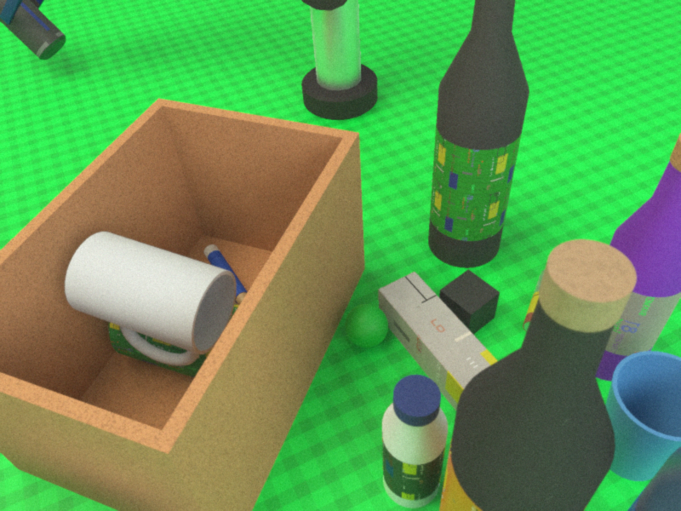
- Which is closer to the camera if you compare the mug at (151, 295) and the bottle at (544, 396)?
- The bottle
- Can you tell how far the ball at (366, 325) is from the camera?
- 0.528 m
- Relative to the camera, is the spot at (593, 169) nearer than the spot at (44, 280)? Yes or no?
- No
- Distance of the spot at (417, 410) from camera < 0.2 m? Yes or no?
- No
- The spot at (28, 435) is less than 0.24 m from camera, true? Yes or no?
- No
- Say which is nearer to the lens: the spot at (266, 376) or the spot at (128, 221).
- The spot at (266, 376)
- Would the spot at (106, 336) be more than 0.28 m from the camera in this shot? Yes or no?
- Yes
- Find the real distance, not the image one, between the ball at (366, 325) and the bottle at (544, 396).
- 0.287 m
